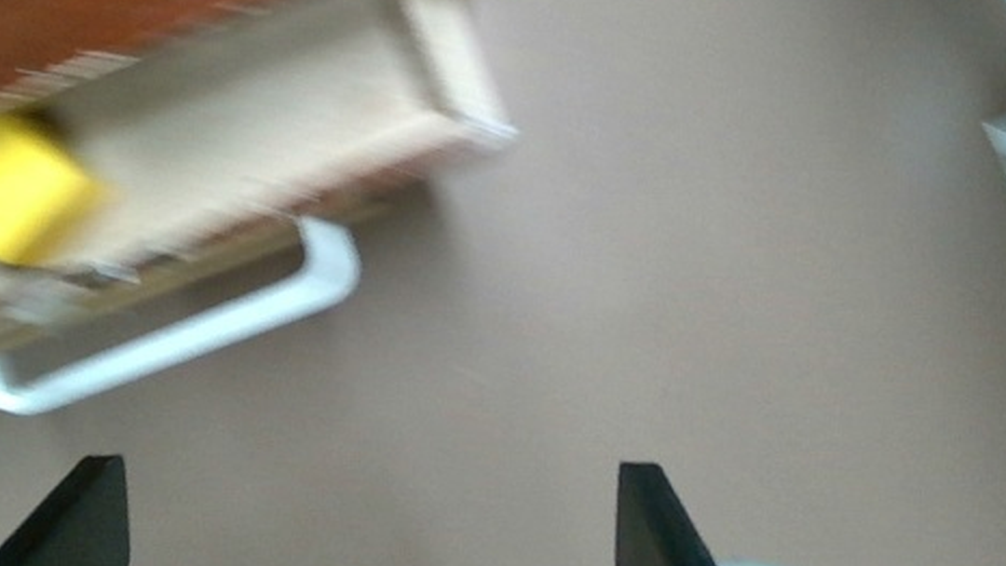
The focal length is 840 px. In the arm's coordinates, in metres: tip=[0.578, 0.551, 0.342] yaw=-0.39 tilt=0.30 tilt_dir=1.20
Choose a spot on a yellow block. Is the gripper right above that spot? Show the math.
Yellow block: pixel (1, 184)
Where the gripper would land: (416, 379)
Gap right in the picture ≈ -0.173 m
Gap up in the picture ≈ 0.091 m
Picture right, in the arm's axes = (cos(yaw), sin(yaw)) = (cos(-0.39), sin(-0.39)) = (0.925, -0.380)
Picture up, in the arm's axes = (-sin(yaw), cos(yaw)) = (0.380, 0.925)
Move = gap right × picture right + gap up × picture up = -0.173 × (0.925, -0.380) + 0.091 × (0.380, 0.925) = (-0.125, 0.150) m
Target = tip + move = (0.578, 0.551) + (-0.125, 0.150) = (0.453, 0.701) m
Distance to move = √((-0.125)² + 0.150²) = 0.195 m
Lined up (within 0.02 m)? 0.195 ≥ 0.02, so no
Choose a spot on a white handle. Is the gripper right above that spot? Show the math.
White handle: pixel (327, 277)
Where the gripper would land: (416, 379)
Gap right in the picture ≈ -0.040 m
Gap up in the picture ≈ 0.054 m
Picture right, in the arm's axes = (cos(yaw), sin(yaw)) = (cos(-0.39), sin(-0.39)) = (0.925, -0.380)
Picture up, in the arm's axes = (-sin(yaw), cos(yaw)) = (0.380, 0.925)
Move = gap right × picture right + gap up × picture up = -0.040 × (0.925, -0.380) + 0.054 × (0.380, 0.925) = (-0.016, 0.065) m
Target = tip + move = (0.578, 0.551) + (-0.016, 0.065) = (0.562, 0.616) m
Distance to move = √((-0.016)² + 0.065²) = 0.067 m
Lined up (within 0.02 m)? 0.067 ≥ 0.02, so no
